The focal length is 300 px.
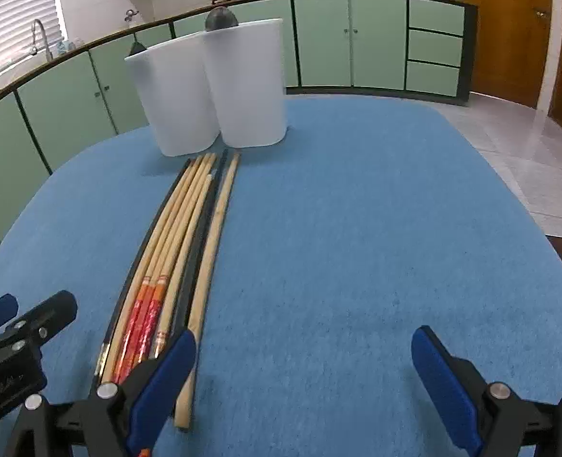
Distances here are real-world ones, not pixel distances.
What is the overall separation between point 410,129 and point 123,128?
5.726 ft

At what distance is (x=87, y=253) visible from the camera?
19.9 centimetres

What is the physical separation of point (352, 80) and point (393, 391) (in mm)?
2062

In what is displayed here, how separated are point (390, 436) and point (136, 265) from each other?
17.6cm

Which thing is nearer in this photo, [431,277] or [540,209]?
[431,277]

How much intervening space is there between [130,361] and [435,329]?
0.15 metres

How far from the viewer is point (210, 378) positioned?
12.0 cm

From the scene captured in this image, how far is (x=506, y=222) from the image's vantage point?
0.540 feet

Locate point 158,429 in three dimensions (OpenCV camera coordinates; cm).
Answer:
(-3.9, 6.0, 6.9)

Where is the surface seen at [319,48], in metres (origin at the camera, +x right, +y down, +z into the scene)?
(0.231, -1.212, 1.697)

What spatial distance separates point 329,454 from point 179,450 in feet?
0.21

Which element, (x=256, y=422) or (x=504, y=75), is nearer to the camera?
(x=256, y=422)

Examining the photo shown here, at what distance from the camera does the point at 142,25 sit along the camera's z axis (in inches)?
58.26

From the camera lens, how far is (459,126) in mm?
1404

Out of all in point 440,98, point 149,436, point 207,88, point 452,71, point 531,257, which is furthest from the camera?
point 440,98

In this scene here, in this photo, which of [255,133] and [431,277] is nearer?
[431,277]

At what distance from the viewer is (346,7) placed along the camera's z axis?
1.44 metres

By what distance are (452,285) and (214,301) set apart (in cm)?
12.9

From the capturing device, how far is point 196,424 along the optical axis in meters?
0.10

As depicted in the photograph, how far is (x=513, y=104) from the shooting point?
1774 millimetres

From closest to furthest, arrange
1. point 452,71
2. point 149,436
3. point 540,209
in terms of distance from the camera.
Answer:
point 149,436, point 540,209, point 452,71

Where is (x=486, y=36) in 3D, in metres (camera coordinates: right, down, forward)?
(1.591, -1.622, 1.561)

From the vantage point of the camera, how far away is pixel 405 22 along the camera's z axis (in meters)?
1.40
